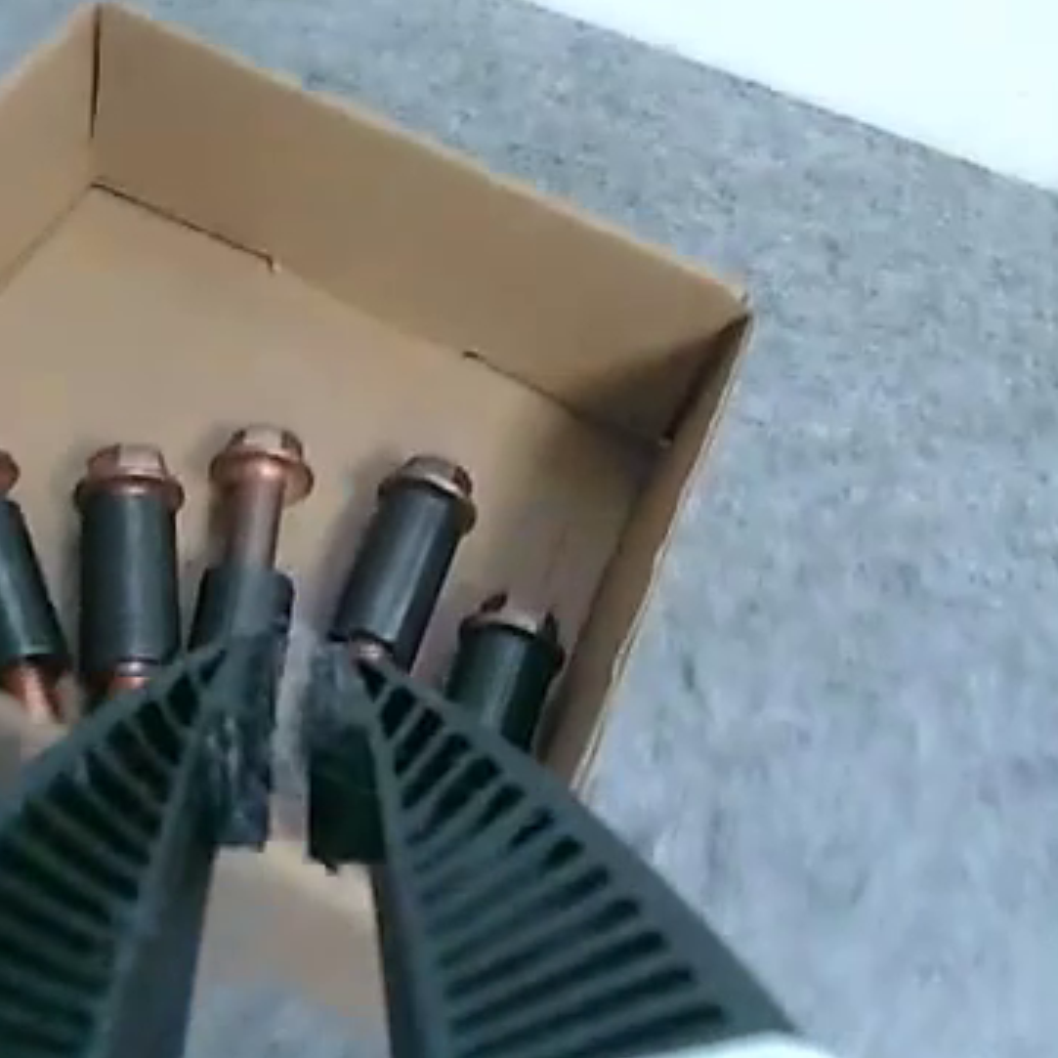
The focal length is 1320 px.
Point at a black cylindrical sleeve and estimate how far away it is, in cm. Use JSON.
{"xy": [124, 584], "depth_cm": 23.7}
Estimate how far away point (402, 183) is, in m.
0.280
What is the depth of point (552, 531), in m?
0.282
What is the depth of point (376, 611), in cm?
24.5
